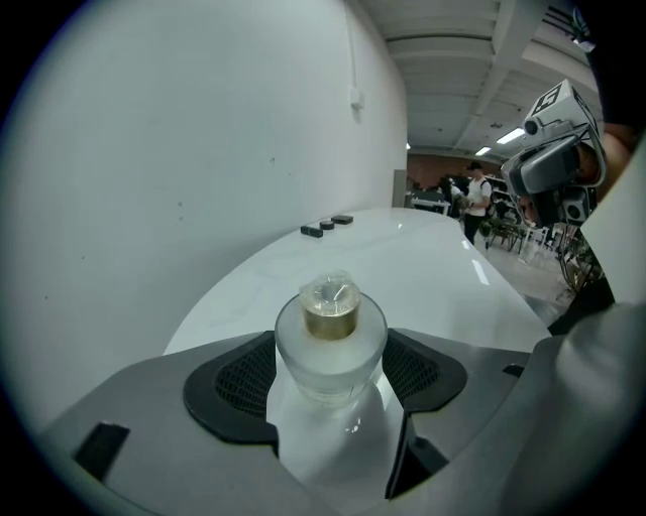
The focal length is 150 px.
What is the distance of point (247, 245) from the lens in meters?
0.358

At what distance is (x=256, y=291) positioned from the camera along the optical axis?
0.221 metres

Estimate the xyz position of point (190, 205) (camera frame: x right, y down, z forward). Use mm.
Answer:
(-258, -103, 228)

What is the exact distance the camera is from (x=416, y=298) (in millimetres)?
198

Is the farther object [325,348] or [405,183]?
[405,183]

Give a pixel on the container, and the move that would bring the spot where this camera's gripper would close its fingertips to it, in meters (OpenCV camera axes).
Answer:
(330,339), offset (-0.005, -0.017, -0.046)

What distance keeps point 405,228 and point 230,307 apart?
0.534 meters

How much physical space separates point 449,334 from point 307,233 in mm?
388

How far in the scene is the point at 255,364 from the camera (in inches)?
2.42

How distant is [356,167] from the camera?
0.732 m

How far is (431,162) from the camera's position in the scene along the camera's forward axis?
14.295ft

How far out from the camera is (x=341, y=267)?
0.913 feet

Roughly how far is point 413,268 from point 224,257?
0.402m

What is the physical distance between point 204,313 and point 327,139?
0.651 metres

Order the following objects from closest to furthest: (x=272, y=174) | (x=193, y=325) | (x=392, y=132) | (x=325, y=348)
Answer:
(x=325, y=348)
(x=193, y=325)
(x=272, y=174)
(x=392, y=132)

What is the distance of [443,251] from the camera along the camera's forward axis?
0.324 metres

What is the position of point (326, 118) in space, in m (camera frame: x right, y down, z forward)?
(0.007, -0.533, 0.457)

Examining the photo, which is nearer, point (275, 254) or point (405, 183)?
point (275, 254)
